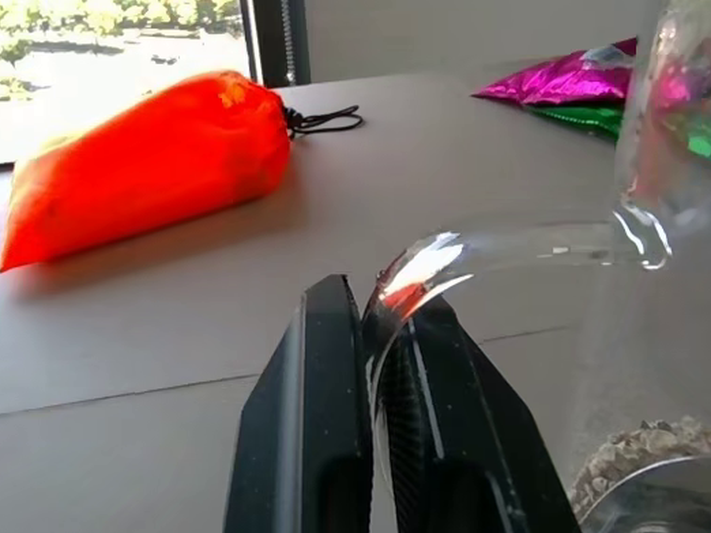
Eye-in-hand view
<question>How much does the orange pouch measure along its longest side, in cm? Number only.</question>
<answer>15.5</answer>
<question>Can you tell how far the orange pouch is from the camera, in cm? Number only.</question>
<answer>28.1</answer>
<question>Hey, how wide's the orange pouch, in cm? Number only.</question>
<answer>6.2</answer>
